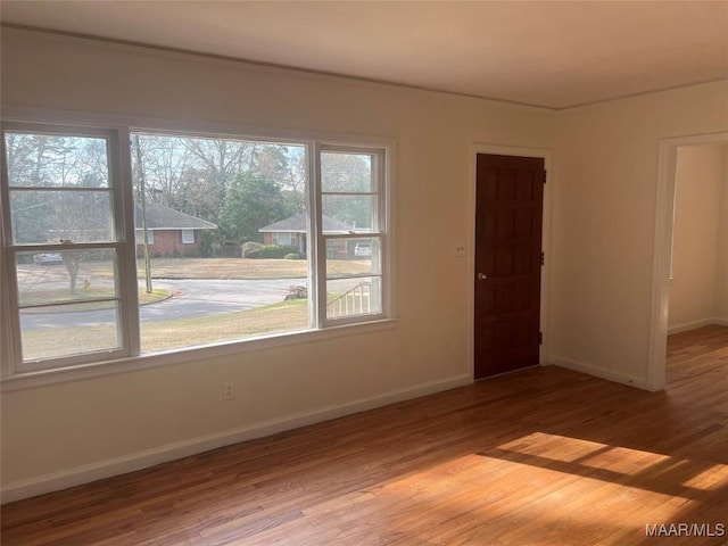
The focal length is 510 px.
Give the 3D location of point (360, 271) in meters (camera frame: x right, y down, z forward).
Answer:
(-0.03, -0.01, 3.91)

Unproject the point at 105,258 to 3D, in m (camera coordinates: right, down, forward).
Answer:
(-1.50, -0.08, 2.95)

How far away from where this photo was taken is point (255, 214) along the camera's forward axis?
137 inches

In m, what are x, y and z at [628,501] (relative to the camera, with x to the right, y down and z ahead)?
(1.40, 1.21, 2.68)

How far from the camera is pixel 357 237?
384 centimetres

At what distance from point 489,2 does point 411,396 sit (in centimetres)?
294

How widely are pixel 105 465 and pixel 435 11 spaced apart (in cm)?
304

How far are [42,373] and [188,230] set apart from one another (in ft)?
3.74

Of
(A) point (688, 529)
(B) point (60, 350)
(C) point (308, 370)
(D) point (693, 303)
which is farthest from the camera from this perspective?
(D) point (693, 303)

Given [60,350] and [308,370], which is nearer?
[60,350]

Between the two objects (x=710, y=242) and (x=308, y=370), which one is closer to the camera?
(x=308, y=370)

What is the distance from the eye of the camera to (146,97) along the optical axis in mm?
2949

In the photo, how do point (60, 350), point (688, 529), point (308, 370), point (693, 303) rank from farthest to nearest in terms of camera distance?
point (693, 303) > point (308, 370) > point (60, 350) > point (688, 529)

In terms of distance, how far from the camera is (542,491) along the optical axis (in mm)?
2783

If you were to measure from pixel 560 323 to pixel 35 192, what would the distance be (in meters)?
4.46

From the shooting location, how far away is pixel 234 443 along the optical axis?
339 cm

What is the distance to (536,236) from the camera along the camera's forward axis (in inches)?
192

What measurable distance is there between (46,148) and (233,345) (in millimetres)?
1561

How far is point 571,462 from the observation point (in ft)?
10.2

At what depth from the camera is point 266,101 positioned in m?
3.35

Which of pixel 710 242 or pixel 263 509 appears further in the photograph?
pixel 710 242

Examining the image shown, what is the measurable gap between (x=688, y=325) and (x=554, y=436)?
4063mm

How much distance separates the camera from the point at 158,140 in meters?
3.09
